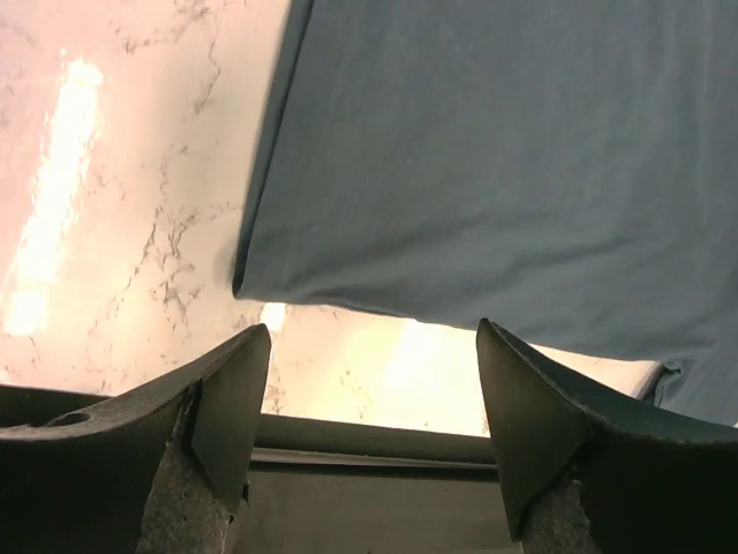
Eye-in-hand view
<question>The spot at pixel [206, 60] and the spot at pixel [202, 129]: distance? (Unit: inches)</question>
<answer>1.1</answer>
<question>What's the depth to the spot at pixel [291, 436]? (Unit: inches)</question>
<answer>10.3</answer>
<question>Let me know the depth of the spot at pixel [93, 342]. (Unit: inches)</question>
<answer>7.9</answer>
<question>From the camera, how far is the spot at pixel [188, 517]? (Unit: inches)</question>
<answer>3.5</answer>
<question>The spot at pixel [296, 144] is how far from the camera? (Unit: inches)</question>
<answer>8.2</answer>
